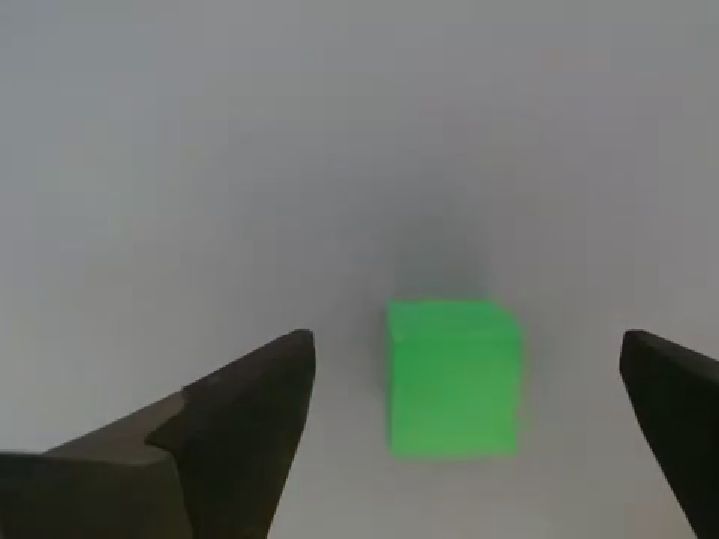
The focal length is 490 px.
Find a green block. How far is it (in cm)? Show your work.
Location: (454, 337)
Edges: (390, 379), (520, 379)
Apparent size = 520 - 390 = 130 px
Physical size: about 3.0 cm
Depth = focal length * physical size / apparent size = 490 * 3.0 / 130 = 11.3 cm
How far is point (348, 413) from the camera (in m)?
0.14
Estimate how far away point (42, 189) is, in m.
0.12
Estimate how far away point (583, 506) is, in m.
0.15
